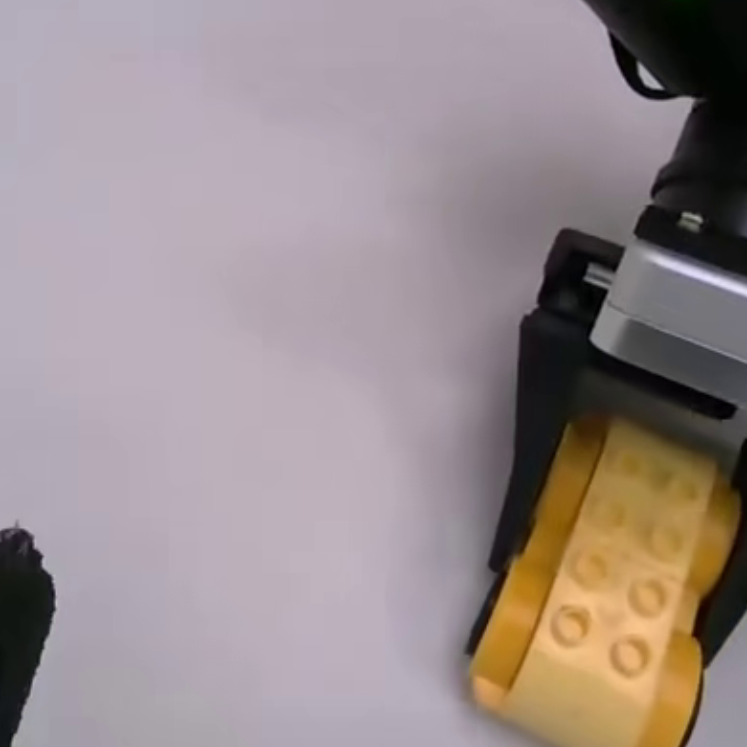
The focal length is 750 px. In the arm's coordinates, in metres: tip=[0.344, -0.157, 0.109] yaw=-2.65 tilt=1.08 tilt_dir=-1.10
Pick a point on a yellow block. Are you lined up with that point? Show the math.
Yellow block: pixel (587, 659)
Spot straight below the gripper: (388, 719)
Gap right in the image ≈ 0.051 m
Gap up in the image ≈ 0.011 m
Image right, in the arm's axes = (cos(yaw), sin(yaw)) = (cos(-2.65), sin(-2.65)) = (-0.882, -0.472)
Image up, in the arm's axes = (-sin(yaw), cos(yaw)) = (0.472, -0.882)
Move = gap right × image right + gap up × image up = 0.051 × (-0.882, -0.472) + 0.011 × (0.472, -0.882) = (-0.040, -0.034) m
New position = tip + move = (0.344, -0.157) + (-0.040, -0.034) = (0.304, -0.191) m
Distance to move = √((-0.040)² + (-0.034)²) = 0.052 m
Lined up (within 0.02 m)? 0.052 ≥ 0.02, so no
